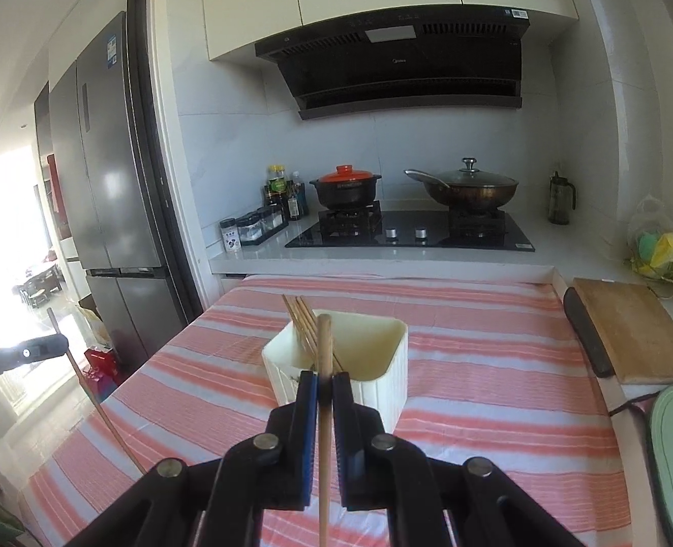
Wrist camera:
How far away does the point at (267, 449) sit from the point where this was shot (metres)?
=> 0.069 metres
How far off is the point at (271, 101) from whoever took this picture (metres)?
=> 1.261 metres
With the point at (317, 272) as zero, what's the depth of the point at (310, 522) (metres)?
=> -0.597 metres
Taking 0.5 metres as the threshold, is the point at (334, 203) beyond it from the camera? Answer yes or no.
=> yes
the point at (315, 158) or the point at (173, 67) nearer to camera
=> the point at (173, 67)
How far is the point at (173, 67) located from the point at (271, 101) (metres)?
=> 0.584 metres
